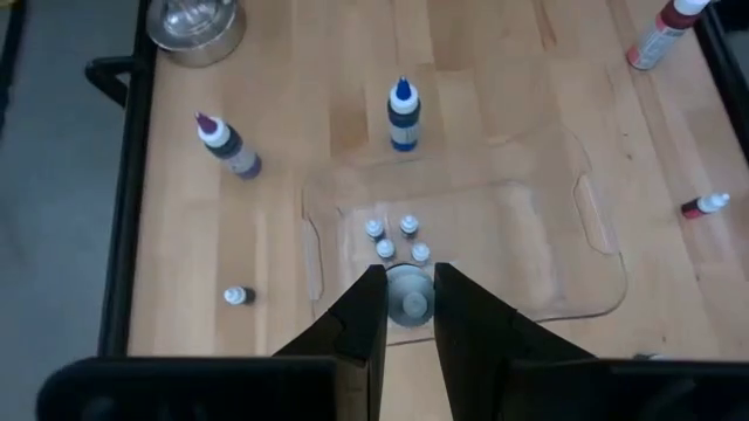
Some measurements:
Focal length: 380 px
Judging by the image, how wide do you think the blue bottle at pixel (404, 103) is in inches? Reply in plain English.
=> About 1.2 in across.
